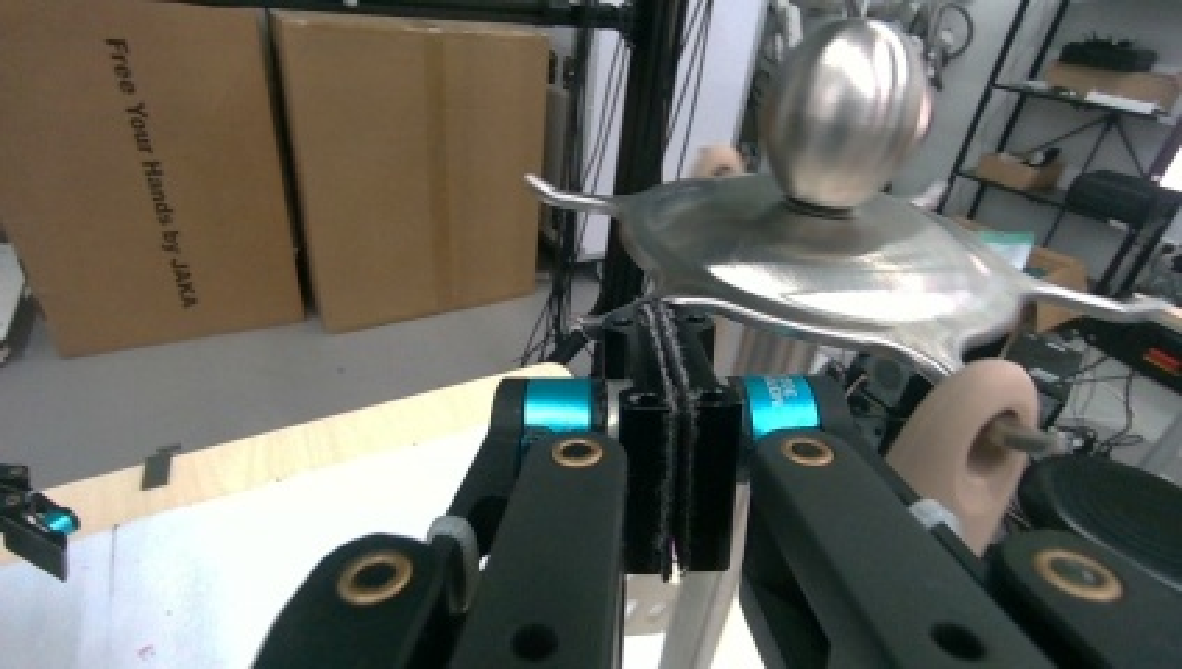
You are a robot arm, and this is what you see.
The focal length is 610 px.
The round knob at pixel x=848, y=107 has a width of 1.2 inches.
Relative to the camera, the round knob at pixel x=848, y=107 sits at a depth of 4.5 inches.
